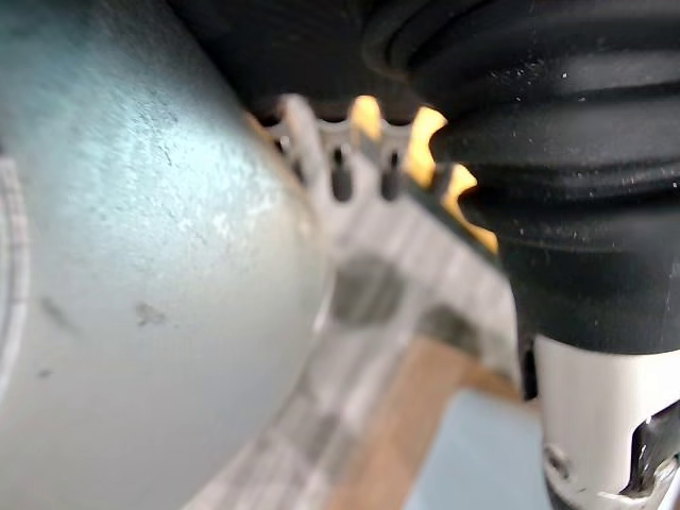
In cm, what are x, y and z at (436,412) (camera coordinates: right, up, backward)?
(14.7, -25.4, -55.5)

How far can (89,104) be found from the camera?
0.065 m

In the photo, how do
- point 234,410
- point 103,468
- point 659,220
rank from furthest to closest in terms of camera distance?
point 234,410
point 103,468
point 659,220

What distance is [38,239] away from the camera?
0.204 ft

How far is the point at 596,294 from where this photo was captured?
60 millimetres

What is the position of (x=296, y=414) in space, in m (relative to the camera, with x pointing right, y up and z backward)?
(-0.097, -0.272, -0.585)

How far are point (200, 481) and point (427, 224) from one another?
2.067 ft

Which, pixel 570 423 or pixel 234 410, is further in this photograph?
pixel 234 410

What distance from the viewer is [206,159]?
3.34 inches

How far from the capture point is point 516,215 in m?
0.063

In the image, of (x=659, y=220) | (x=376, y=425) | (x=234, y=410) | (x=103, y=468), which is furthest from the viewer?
(x=376, y=425)

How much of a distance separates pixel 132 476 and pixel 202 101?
10.3 centimetres

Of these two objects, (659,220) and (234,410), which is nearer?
(659,220)

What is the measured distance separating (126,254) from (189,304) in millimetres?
20

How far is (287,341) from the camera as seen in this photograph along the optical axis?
0.125 m

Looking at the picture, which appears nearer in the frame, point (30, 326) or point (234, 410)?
point (30, 326)

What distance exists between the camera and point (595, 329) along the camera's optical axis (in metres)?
0.064

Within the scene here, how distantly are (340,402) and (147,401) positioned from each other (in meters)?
0.585

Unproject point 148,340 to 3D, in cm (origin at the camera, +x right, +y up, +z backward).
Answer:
(-5.0, -1.9, -7.9)

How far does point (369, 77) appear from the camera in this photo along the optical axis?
8.6 centimetres

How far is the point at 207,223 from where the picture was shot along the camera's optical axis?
0.085 metres

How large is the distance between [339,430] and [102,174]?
0.650 metres

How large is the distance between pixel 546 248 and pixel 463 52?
3.9 centimetres
